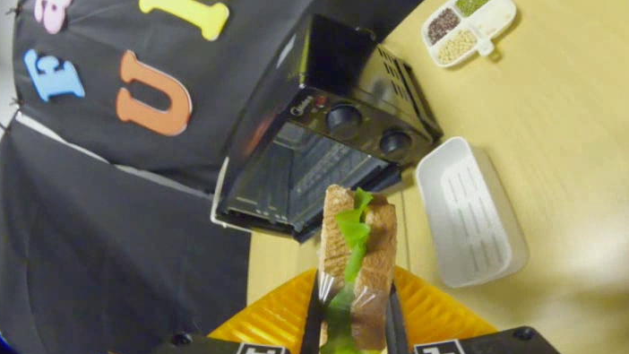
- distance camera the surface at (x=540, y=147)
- 8.0 in
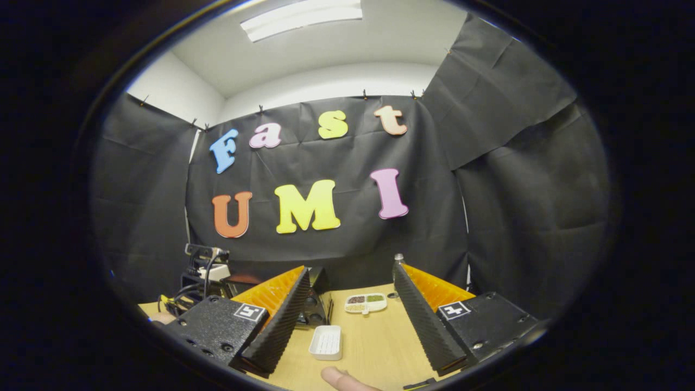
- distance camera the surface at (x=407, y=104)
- 42.4 in
